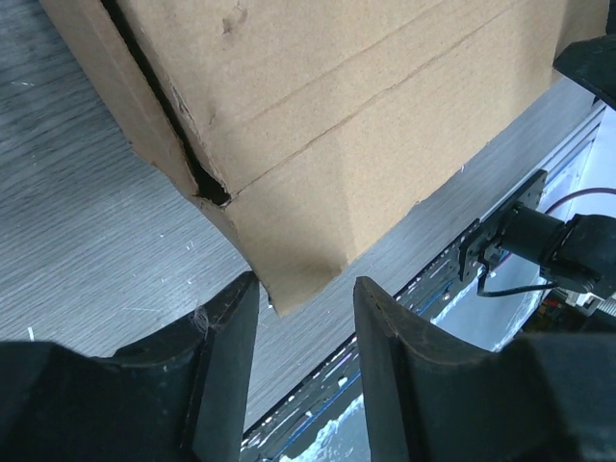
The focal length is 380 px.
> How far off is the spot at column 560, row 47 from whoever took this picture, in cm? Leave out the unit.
19.6
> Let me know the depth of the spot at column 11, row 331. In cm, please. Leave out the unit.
15.7
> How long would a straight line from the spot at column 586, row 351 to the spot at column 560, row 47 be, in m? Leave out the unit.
0.222
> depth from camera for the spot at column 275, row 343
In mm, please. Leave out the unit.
287
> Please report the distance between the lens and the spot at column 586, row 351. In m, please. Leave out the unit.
0.034
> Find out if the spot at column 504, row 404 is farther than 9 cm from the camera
no
